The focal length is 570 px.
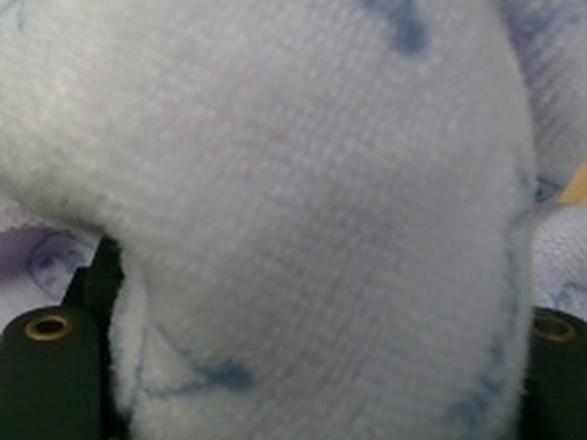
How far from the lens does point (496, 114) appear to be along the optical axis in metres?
0.06

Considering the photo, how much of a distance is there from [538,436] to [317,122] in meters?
0.04

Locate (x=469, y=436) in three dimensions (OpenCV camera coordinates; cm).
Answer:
(1.9, 2.3, 6.5)

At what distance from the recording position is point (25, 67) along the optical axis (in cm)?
5.4

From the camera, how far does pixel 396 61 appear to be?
0.179ft

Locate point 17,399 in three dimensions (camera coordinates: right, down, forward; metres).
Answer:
(-0.031, 0.020, 0.060)

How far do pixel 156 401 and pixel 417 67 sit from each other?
0.143ft

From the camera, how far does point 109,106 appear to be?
0.170 feet

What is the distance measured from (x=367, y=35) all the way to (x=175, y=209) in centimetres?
2.3

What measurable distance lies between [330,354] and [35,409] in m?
0.03

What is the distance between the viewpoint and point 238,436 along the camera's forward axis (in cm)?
6.0

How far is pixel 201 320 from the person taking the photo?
2.19 inches

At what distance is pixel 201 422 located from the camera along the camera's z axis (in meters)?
0.06

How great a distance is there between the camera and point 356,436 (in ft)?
0.20

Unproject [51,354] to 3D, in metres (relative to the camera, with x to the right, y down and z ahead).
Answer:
(-0.031, 0.017, 0.069)

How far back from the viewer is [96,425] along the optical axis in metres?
0.06

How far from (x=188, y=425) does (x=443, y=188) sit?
0.118 feet

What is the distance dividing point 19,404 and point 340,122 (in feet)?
0.15
